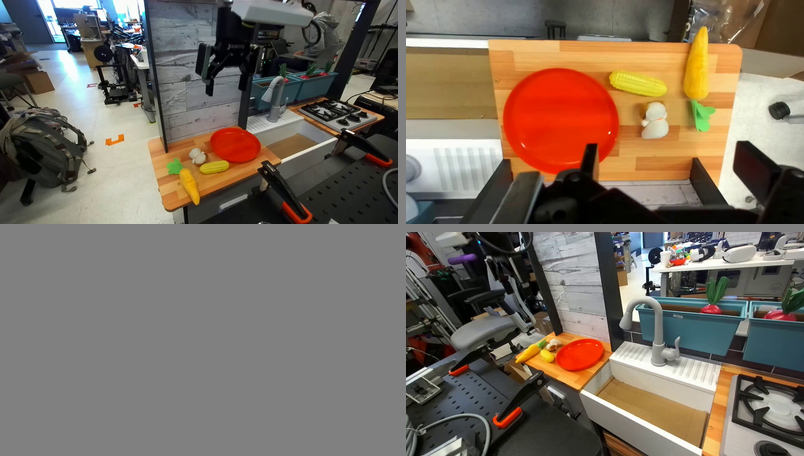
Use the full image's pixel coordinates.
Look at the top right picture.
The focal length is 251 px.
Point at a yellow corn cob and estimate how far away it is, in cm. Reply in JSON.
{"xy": [638, 83], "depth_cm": 37.8}
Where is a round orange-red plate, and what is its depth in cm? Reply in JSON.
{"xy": [560, 119], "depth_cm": 42.0}
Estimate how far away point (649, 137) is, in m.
0.410
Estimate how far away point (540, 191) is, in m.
0.104
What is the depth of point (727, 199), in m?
1.188
